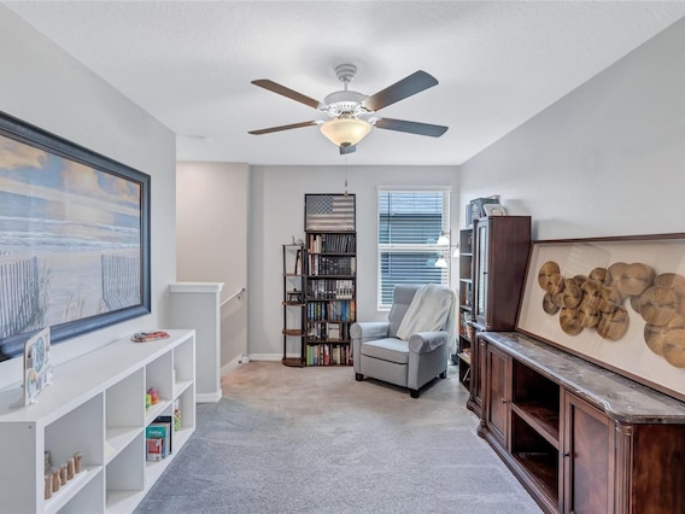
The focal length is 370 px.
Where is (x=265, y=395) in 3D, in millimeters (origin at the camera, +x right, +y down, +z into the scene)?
(-772, 1391, 3694)

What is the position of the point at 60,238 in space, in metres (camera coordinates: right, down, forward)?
(-1.51, -0.10, 1.95)

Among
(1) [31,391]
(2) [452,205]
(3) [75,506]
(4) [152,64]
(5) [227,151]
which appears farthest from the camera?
(2) [452,205]

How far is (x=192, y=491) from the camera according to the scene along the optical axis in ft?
7.24

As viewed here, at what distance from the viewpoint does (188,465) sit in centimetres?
247

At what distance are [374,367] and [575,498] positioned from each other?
227cm

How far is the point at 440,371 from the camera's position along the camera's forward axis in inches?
161

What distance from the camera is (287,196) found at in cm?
492

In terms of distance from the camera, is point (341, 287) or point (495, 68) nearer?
point (495, 68)

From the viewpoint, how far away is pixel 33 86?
183cm

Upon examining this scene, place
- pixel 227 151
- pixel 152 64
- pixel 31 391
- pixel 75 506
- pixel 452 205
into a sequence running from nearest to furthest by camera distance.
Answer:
pixel 31 391 → pixel 75 506 → pixel 152 64 → pixel 227 151 → pixel 452 205

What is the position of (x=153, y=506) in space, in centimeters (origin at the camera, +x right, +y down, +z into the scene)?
(-107, 142, 207)

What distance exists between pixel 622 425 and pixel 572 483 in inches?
23.6

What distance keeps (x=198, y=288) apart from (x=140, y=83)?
1.74 meters

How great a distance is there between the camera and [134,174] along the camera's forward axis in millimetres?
2675

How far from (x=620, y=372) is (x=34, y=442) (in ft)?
8.67

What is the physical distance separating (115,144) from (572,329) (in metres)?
3.29

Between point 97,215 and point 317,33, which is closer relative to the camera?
point 317,33

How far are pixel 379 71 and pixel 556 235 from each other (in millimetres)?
1754

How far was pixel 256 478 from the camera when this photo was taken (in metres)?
2.34

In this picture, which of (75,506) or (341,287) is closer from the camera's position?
(75,506)

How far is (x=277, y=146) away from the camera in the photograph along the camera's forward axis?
3.95 m

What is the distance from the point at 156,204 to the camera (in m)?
3.08
